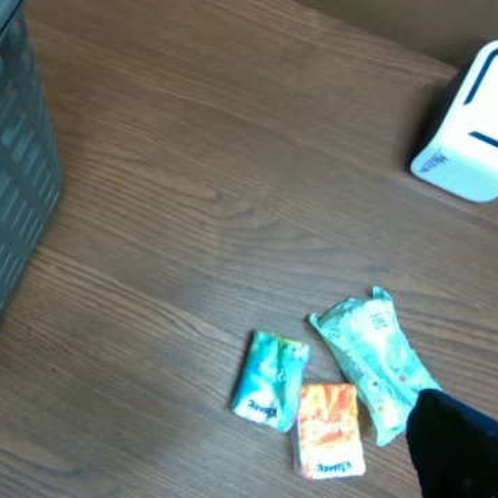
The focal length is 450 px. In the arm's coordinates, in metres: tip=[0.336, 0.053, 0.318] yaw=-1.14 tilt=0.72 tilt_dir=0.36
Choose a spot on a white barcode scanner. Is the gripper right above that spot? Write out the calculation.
White barcode scanner: pixel (475, 159)
Where the gripper would land: (166, 379)
Offset right in the picture ≈ 0.278 m
Offset up in the picture ≈ 0.199 m
Picture right, in the arm's axes = (cos(yaw), sin(yaw)) = (cos(-1.14), sin(-1.14)) = (0.418, -0.909)
Picture up, in the arm's axes = (-sin(yaw), cos(yaw)) = (0.909, 0.418)
Move = offset right × picture right + offset up × picture up = 0.278 × (0.418, -0.909) + 0.199 × (0.909, 0.418) = (0.297, -0.170) m
Target = tip + move = (0.336, 0.053) + (0.297, -0.170) = (0.633, -0.117) m
Length of the move = √(0.297² + (-0.170)²) = 0.342 m
Lined up (within 0.02 m)? 0.342 ≥ 0.02, so no
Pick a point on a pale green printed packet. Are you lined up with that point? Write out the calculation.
Pale green printed packet: pixel (358, 327)
Where the gripper would land: (166, 379)
Offset right in the picture ≈ 0.172 m
Offset up in the picture ≈ 0.048 m
Picture right, in the arm's axes = (cos(yaw), sin(yaw)) = (cos(-1.14), sin(-1.14)) = (0.418, -0.909)
Picture up, in the arm's axes = (-sin(yaw), cos(yaw)) = (0.909, 0.418)
Move = offset right × picture right + offset up × picture up = 0.172 × (0.418, -0.909) + 0.048 × (0.909, 0.418) = (0.116, -0.136) m
Target = tip + move = (0.336, 0.053) + (0.116, -0.136) = (0.452, -0.083) m
Length of the move = √(0.116² + (-0.136)²) = 0.179 m
Lined up (within 0.02 m)? 0.179 ≥ 0.02, so no
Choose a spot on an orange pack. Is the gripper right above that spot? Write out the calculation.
Orange pack: pixel (331, 447)
Where the gripper would land: (166, 379)
Offset right in the picture ≈ 0.139 m
Offset up in the picture ≈ -0.053 m
Picture right, in the arm's axes = (cos(yaw), sin(yaw)) = (cos(-1.14), sin(-1.14)) = (0.418, -0.909)
Picture up, in the arm's axes = (-sin(yaw), cos(yaw)) = (0.909, 0.418)
Move = offset right × picture right + offset up × picture up = 0.139 × (0.418, -0.909) + (-0.053) × (0.909, 0.418) = (0.010, -0.149) m
Target = tip + move = (0.336, 0.053) + (0.010, -0.149) = (0.346, -0.096) m
Length of the move = √(0.010² + (-0.149)²) = 0.149 m
Lined up (within 0.02 m)? 0.149 ≥ 0.02, so no
